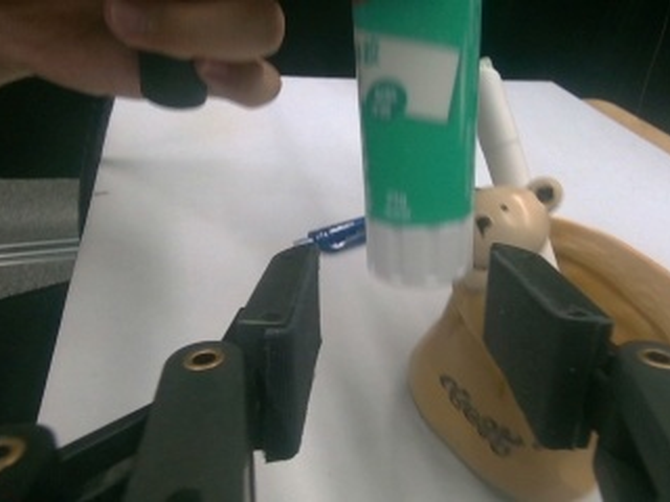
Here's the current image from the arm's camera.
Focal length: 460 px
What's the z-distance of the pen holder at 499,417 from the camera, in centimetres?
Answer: 14.2
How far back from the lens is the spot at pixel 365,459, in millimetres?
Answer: 169
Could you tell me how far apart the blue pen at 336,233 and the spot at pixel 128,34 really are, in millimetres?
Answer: 143
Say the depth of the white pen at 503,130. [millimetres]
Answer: 150
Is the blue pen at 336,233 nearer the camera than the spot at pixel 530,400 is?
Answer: No.
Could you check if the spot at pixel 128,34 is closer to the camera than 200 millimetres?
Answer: Yes.
